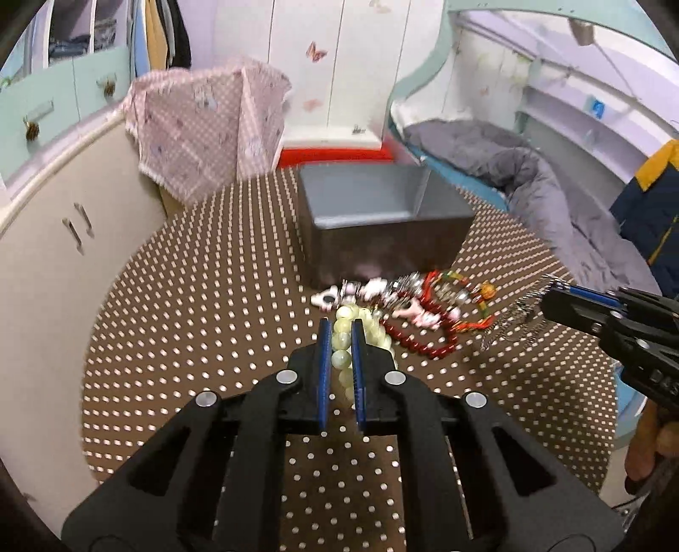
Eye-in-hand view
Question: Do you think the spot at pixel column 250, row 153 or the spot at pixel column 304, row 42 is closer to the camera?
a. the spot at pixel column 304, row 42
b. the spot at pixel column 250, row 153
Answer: b. the spot at pixel column 250, row 153

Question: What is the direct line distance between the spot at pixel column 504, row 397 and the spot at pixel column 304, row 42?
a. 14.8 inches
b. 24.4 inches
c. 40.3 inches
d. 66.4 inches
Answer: d. 66.4 inches

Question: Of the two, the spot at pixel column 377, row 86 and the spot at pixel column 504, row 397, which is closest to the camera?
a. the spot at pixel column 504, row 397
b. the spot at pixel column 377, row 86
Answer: a. the spot at pixel column 504, row 397

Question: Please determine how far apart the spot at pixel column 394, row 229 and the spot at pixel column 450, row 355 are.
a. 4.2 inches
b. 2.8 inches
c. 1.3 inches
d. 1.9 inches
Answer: a. 4.2 inches

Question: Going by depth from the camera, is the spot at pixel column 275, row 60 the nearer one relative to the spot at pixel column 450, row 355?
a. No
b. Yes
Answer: a. No

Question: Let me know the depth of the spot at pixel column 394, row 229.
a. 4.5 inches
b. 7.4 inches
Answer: b. 7.4 inches

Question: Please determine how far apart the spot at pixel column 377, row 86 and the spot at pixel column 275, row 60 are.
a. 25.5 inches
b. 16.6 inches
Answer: a. 25.5 inches

